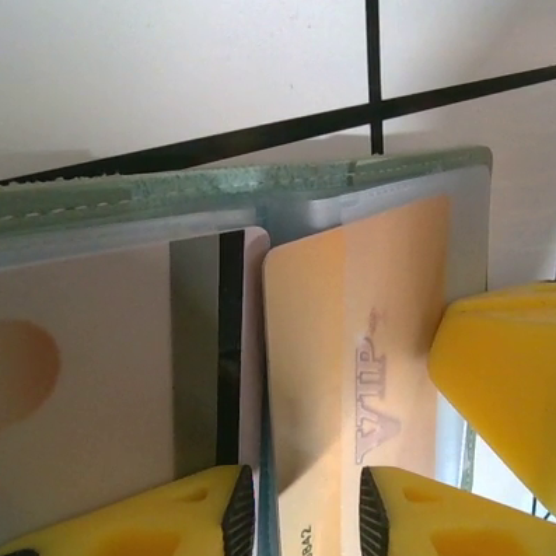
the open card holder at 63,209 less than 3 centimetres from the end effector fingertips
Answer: No.
